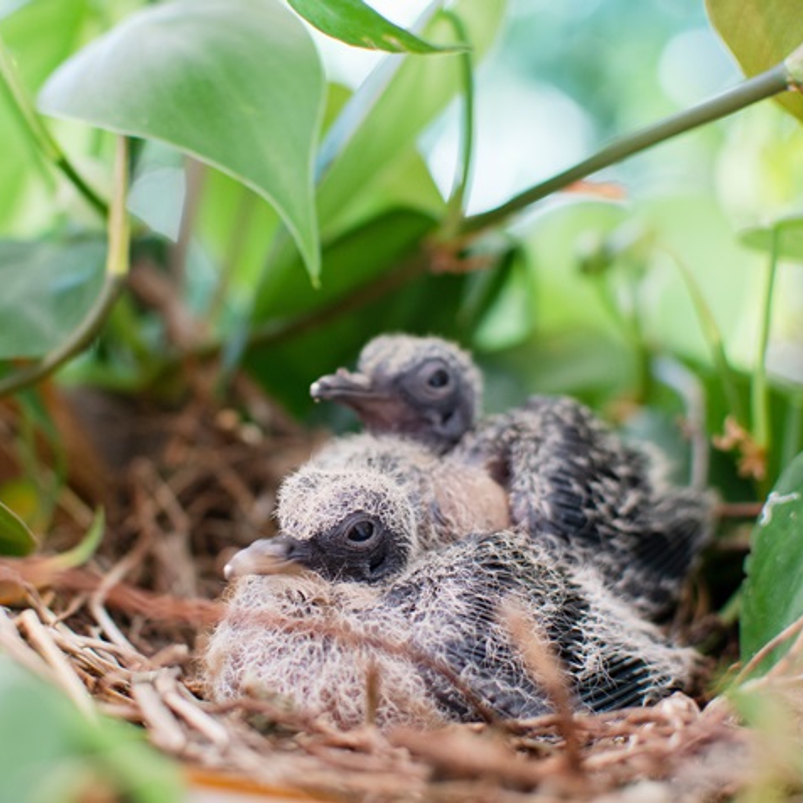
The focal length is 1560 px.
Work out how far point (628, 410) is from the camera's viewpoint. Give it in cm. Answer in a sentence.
Point (628, 410) is at a depth of 58 centimetres.
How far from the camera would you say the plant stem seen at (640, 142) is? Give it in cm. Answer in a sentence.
From where the picture was taken, the plant stem seen at (640, 142) is about 42 centimetres away.
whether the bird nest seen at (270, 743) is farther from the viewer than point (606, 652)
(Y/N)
N
